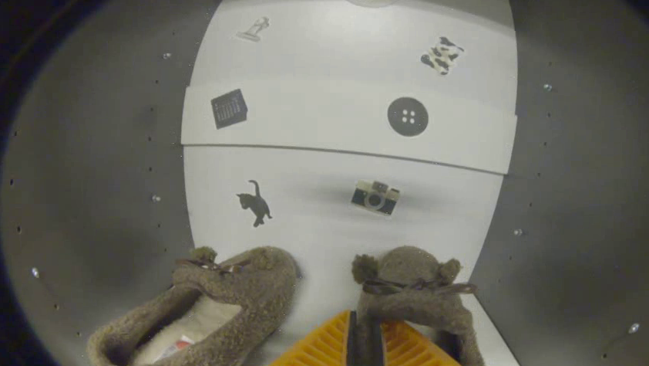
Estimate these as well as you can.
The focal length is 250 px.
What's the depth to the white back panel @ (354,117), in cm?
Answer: 20.0 centimeters
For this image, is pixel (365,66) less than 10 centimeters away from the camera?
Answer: no
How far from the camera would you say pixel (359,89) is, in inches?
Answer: 7.7 inches
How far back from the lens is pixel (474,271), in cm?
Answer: 22.2 centimeters
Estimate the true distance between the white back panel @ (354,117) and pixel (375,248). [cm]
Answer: 13.9 centimeters
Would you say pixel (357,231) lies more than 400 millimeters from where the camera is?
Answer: no
